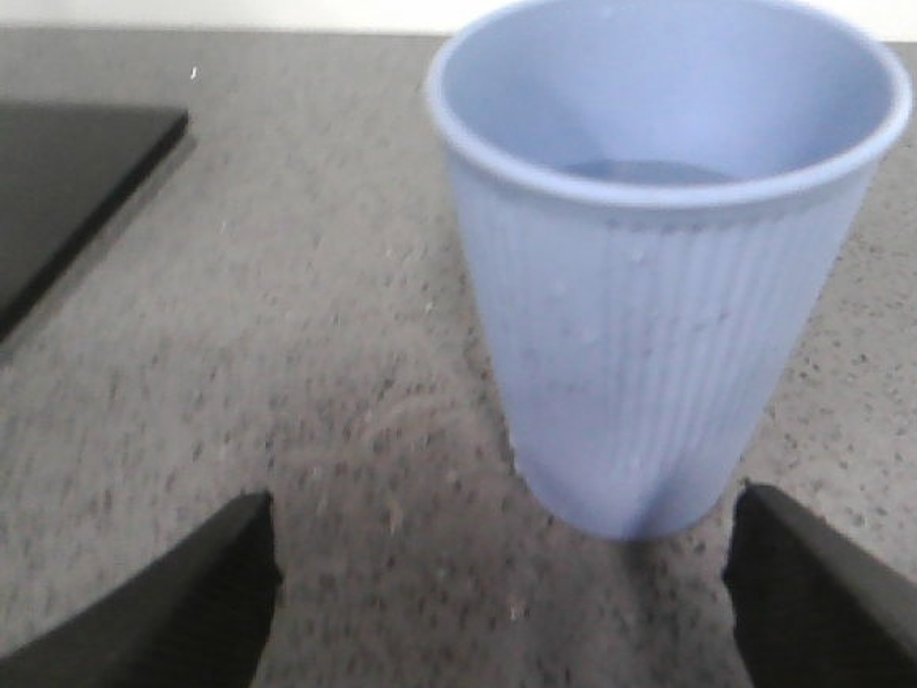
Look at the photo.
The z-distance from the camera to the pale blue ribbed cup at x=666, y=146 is 0.181 metres.
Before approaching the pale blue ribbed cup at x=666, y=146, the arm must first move 0.037 metres right and 0.048 metres up.
